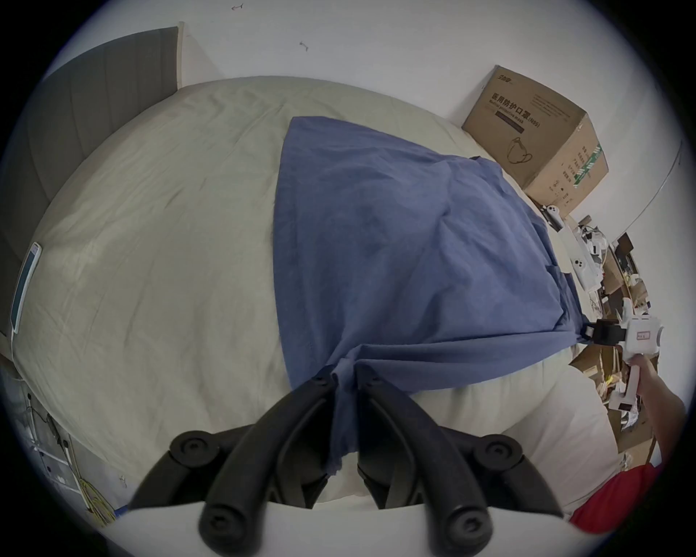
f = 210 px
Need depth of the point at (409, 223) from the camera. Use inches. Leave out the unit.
7.8
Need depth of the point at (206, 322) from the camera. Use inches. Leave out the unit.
4.5
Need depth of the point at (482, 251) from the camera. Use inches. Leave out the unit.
8.8
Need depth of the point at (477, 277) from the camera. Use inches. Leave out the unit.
7.6
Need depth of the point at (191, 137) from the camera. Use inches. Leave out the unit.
8.4
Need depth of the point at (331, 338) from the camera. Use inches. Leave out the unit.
5.2
